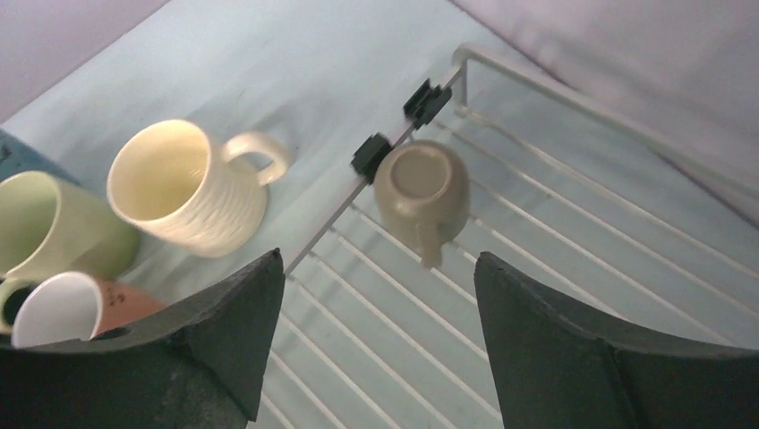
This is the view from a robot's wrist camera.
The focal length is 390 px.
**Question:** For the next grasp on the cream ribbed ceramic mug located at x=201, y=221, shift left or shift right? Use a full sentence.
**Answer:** The lateral correction needed for the cream ribbed ceramic mug located at x=201, y=221 is to the left.

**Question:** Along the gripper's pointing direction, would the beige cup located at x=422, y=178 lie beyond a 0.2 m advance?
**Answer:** no

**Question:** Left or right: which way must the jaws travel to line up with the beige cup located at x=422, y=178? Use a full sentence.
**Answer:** In this image, the beige cup located at x=422, y=178 sits on the gripper's right.

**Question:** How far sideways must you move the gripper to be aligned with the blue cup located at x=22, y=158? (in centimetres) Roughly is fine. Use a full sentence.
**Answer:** With respect to the gripper tips, the lateral displacement of the blue cup located at x=22, y=158 is 32 cm to the left.

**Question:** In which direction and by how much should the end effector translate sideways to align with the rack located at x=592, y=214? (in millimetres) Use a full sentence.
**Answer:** Taken left-right from the claw, the rack located at x=592, y=214 is located 168 mm to the right.

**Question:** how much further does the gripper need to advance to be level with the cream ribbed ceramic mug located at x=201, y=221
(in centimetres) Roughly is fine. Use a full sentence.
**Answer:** In the gripper's forward direction, the gap from the tips to the cream ribbed ceramic mug located at x=201, y=221 measures 10 cm.

